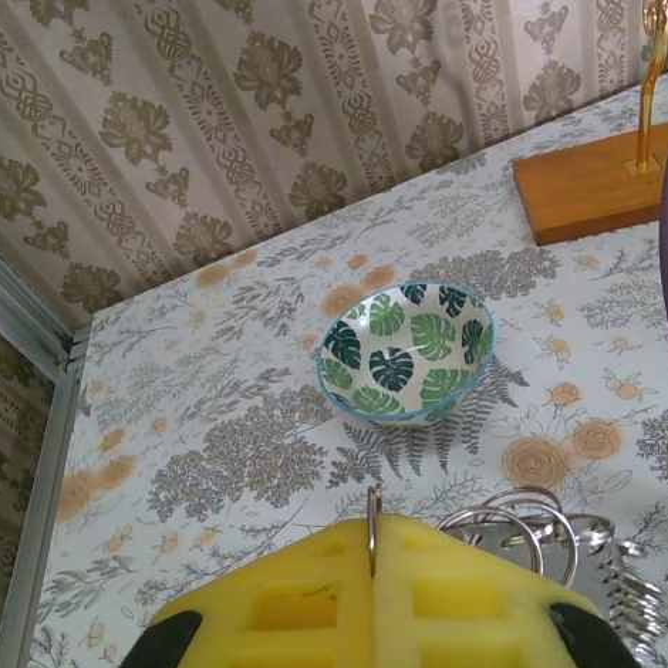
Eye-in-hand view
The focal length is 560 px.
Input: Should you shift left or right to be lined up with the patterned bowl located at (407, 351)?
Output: Right.
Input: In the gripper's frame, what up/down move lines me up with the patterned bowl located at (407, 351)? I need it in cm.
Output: Down by 12.2 centimeters.
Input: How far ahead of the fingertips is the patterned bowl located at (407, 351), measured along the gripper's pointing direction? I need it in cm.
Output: 31.3 centimeters.
